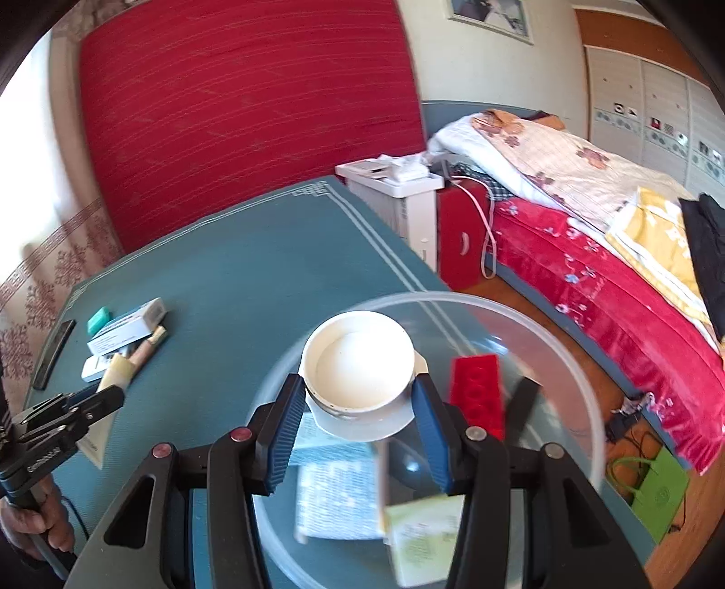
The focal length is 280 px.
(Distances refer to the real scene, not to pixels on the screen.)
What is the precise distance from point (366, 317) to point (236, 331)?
19.3 cm

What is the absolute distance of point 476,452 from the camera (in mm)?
68

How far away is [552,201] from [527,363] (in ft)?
3.782

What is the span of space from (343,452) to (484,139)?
1.514 m

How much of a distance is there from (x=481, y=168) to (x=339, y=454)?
1432 millimetres

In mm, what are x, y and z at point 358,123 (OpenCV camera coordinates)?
(10, -942, 1181)

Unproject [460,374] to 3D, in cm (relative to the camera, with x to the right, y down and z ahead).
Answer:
(6.8, 4.2, 17.1)

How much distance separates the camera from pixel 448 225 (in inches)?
39.67

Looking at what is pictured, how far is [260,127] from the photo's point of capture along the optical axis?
3.319 feet

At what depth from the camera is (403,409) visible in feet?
0.382

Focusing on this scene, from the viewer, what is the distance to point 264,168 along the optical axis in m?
1.117

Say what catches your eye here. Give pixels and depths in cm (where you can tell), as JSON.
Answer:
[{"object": "black phone", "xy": [54, 354]}, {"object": "red brick", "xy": [478, 389], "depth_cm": 15.4}, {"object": "bed", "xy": [612, 281]}, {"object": "clear plastic bowl", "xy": [452, 297]}, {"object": "tube", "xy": [115, 367]}, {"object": "round white jar", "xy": [358, 363], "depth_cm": 12.1}]

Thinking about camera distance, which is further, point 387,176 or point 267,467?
point 387,176

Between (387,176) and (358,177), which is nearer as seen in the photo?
(387,176)

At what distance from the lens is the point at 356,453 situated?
14.5 centimetres

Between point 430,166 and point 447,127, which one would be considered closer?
point 430,166

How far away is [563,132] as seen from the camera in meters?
0.956

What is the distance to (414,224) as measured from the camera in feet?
3.056
